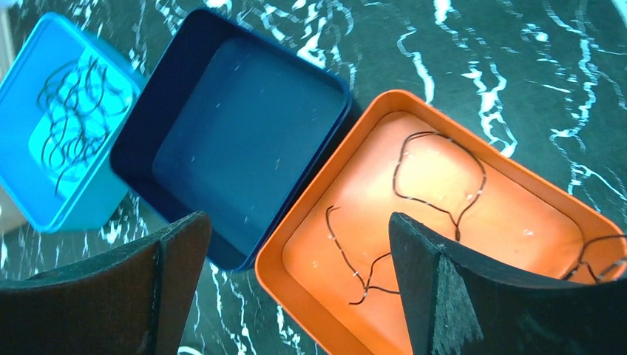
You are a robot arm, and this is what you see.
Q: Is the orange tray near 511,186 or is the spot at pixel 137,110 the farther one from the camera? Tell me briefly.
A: I think the spot at pixel 137,110.
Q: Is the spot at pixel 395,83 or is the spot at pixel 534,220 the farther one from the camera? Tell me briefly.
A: I think the spot at pixel 395,83.
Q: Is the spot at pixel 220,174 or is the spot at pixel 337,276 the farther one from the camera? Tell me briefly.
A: I think the spot at pixel 220,174.
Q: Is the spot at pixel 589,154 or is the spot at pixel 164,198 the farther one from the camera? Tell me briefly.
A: I think the spot at pixel 164,198.
